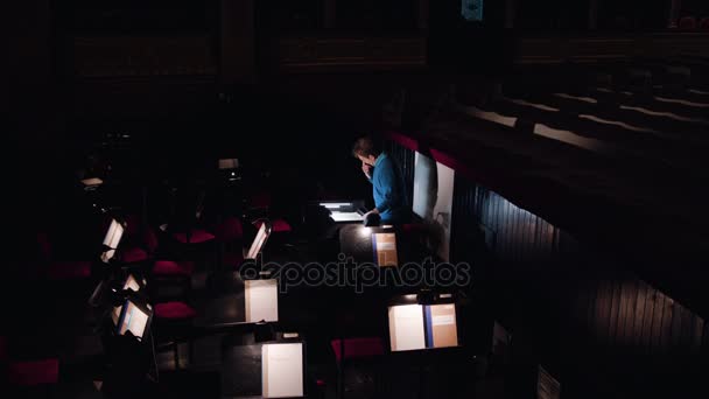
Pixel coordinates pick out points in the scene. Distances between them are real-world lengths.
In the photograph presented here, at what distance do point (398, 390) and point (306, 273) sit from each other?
6.90 ft

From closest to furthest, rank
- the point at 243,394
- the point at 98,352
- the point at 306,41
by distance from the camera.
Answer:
the point at 243,394 < the point at 98,352 < the point at 306,41

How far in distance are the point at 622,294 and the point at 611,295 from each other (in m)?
0.16

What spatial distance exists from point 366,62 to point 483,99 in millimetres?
3948

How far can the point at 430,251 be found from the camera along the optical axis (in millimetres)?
10430

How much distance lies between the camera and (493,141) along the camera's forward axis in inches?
356

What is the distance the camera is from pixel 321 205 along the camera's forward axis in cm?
1075

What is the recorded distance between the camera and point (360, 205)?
34.9 ft

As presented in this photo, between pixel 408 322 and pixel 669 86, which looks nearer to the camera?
pixel 408 322

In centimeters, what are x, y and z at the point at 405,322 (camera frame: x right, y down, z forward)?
(44, 107, 645)

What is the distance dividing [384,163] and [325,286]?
1915 mm

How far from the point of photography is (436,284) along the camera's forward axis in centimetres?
800

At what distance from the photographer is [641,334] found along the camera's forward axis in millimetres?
5363

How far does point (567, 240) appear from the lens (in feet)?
21.4

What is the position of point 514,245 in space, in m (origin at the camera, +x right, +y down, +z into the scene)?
(1.67, 0.48, 7.72)

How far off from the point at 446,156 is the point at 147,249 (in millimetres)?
4988

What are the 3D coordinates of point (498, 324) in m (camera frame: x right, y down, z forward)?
(1.53, 1.33, 7.90)

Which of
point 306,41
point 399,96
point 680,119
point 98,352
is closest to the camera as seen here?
point 680,119

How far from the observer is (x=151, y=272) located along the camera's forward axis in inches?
384

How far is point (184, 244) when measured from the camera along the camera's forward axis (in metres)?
11.8

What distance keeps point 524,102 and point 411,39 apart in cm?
483

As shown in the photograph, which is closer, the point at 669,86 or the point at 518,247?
the point at 518,247

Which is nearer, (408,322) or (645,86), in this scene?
(408,322)
